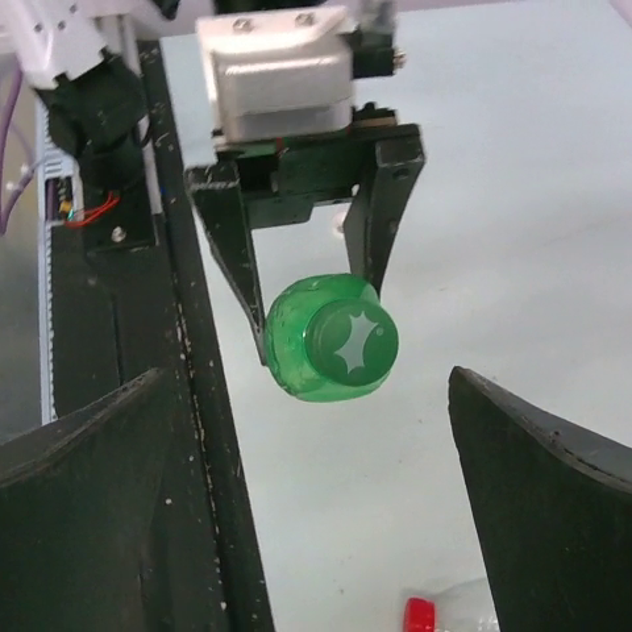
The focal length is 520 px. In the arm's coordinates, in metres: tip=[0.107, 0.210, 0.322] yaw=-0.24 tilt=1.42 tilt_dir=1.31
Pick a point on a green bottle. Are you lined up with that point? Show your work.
Green bottle: pixel (329, 339)
Where the gripper would land if it went straight down: (288, 531)
Error right in the image ≈ 0.008 m
Error up in the image ≈ 0.019 m
Image right, in the arm's axes = (cos(yaw), sin(yaw)) = (cos(-0.24), sin(-0.24)) = (0.971, -0.238)
Image up, in the arm's axes = (-sin(yaw), cos(yaw)) = (0.238, 0.971)
Move = error right * image right + error up * image up = 0.008 * (0.971, -0.238) + 0.019 * (0.238, 0.971) = (0.012, 0.017) m
New position = tip + move = (0.107, 0.210) + (0.012, 0.017) = (0.119, 0.227) m
Distance to move = sqrt(0.012^2 + 0.017^2) = 0.021 m
Lined up (within 0.02 m)? 0.021 >= 0.02, so no
